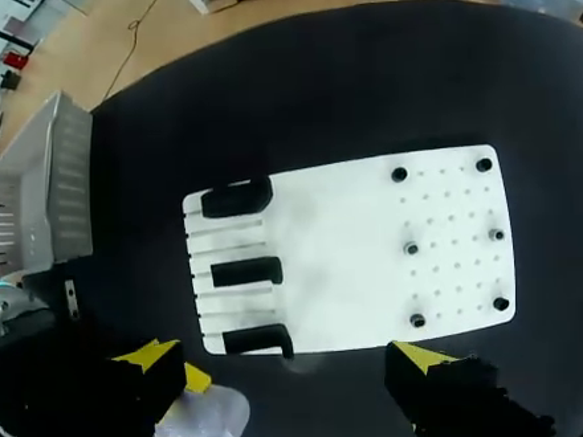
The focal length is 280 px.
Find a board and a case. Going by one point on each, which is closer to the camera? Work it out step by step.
Board: pixel (339, 249), depth ≈ 22.5 cm
Case: pixel (204, 420), depth ≈ 9.3 cm
Comparison: 9.3 < 22.5
Answer: case
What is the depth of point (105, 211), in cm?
29.1
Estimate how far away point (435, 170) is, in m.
0.206
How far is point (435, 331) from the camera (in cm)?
21.0
